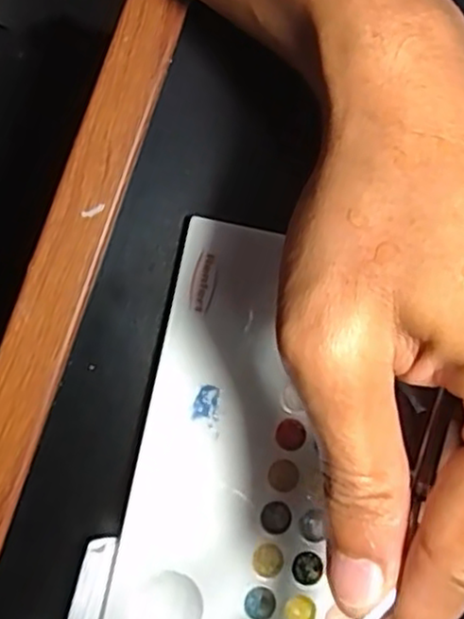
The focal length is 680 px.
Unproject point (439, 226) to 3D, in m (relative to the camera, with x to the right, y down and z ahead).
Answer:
(0.044, -0.018, 0.142)

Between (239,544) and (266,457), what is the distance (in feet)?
0.097

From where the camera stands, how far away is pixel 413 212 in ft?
0.475

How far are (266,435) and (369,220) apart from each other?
0.400ft

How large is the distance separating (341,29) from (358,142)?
29 millimetres

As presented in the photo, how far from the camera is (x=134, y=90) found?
25.4 centimetres

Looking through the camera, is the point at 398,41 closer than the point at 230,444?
Yes

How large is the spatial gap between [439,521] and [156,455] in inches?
4.78

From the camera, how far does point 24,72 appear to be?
0.515 metres

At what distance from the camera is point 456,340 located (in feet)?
0.463

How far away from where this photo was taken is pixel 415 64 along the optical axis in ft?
0.490

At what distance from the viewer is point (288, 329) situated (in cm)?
15.5

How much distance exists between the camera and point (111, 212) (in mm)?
258

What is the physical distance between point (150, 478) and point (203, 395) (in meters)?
0.034

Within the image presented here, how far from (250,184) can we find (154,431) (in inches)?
4.07

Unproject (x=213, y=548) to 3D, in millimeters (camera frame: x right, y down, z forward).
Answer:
(-6, 78, 254)

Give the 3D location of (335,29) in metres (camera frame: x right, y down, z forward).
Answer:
(0.025, -0.069, 0.156)

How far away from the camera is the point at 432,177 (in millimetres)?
145

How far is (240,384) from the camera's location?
250 millimetres
